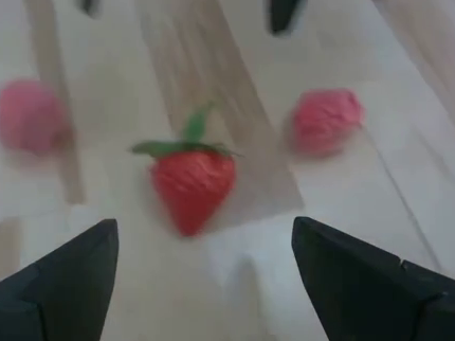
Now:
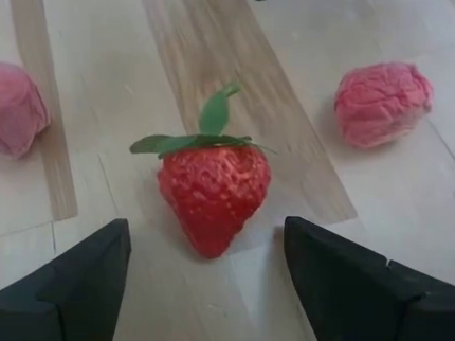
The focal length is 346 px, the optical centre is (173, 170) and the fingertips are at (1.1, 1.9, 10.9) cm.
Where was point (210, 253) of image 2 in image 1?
[188, 232]
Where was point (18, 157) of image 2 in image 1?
[40, 154]
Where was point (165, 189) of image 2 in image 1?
[155, 182]
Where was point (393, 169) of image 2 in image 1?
[335, 171]
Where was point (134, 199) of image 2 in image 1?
[131, 189]
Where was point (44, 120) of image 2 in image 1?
[62, 126]
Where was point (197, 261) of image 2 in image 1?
[178, 237]
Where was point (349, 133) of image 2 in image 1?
[302, 141]
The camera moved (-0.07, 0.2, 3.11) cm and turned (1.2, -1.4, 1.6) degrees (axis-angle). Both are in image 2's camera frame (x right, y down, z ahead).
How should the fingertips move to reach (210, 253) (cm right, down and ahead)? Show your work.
In image 1: (188, 232)
Lens distortion: small
With the camera's turn undone = (188, 232) rotated by (-1.2, 1.4, -1.6) degrees = (198, 239)
Disparity in y = 239 - 253 = -14 px
Pixels from centre = 239 - 170 = 69 px
Depth = (focal length · move down - pixels from centre · move ahead) / disparity = (346 · 0.2 - 69 · 3.11) / (-14) = (69.2 - 214.59) / (-14) = -145.39 / (-14) = 10.4 cm
Right of the camera = (x - centre x) · depth / focal length = (210 - 173) · 10.4 / 346 = 1.1 cm
Down from the camera = (y - centre y) · depth / focal length = (253 - 170) · 10.4 / 346 = 2.5 cm
From the fingertips = (right, down, depth) - fingertips = (1.1, 2.5, 10.4) - (1.1, 1.9, 10.9) = (0.0, 0.6, -0.5) cm
Between the fingers? yes
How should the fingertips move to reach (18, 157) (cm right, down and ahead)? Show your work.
In image 1: (40, 154)
Lens distortion: small
With the camera's turn undone = (40, 154) rotated by (-1.2, 1.4, -1.6) degrees = (49, 165)
Disparity in x = 49 - 18 = 31 px
Pixels from centre = 49 - 173 = -124 px
Depth = (focal length · move right - pixels from centre · move ahead) / disparity = (346 · (-0.07) - (-124) · 3.11) / 31 = (-24.22 - (-385.64)) / 31 = 361.42 / 31 = 11.7 cm
Right of the camera = (x - centre x) · depth / focal length = (18 - 173) · 11.7 / 346 = -5.2 cm
Down from the camera = (y - centre y) · depth / focal length = (157 - 170) · 11.7 / 346 = -0.4 cm
From the fingertips = (right, down, depth) - fingertips = (-5.2, -0.4, 11.7) - (1.1, 1.9, 10.9) = (-6.3, -2.3, 0.8) cm
Between the fingers? no
